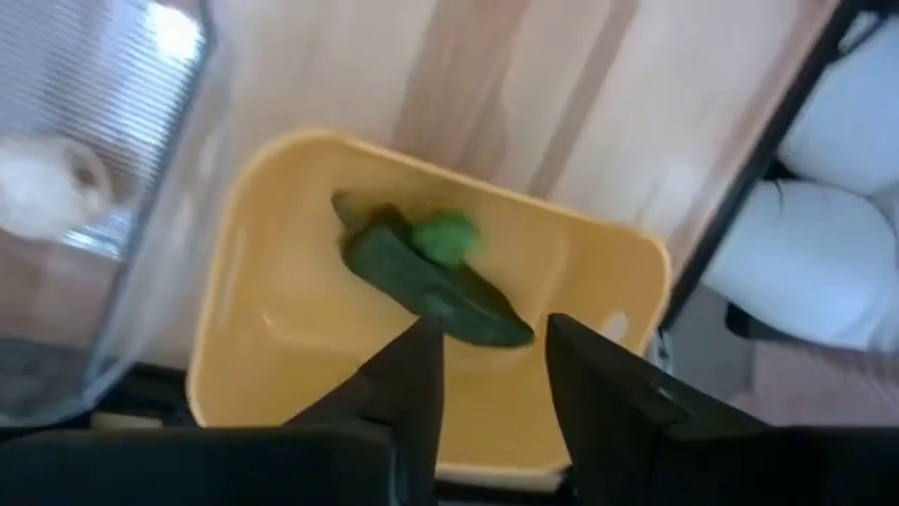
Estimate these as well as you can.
Question: Which direction, right or left, would a robot push the yellow basket @ x=281, y=309 to get it to the dark green pepper @ x=437, y=287?
Answer: right

Question: Would the fingertips overshoot the dark green pepper @ x=437, y=287 if the gripper advanced 10 inches? Yes or no?
Answer: yes

